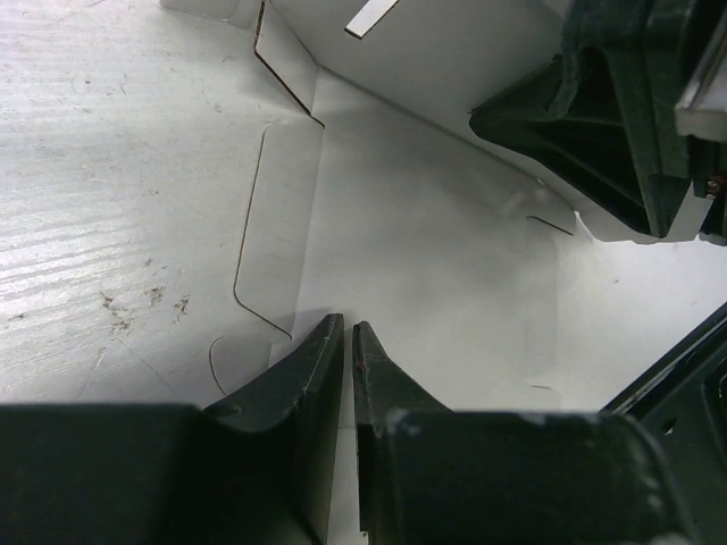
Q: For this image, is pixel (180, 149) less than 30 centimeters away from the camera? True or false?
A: true
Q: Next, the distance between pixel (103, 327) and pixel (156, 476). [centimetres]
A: 10.3 centimeters
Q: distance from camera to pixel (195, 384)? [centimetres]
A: 13.0 centimeters
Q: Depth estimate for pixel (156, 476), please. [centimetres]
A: 3.2 centimeters
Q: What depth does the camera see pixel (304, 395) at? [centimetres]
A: 8.4 centimeters
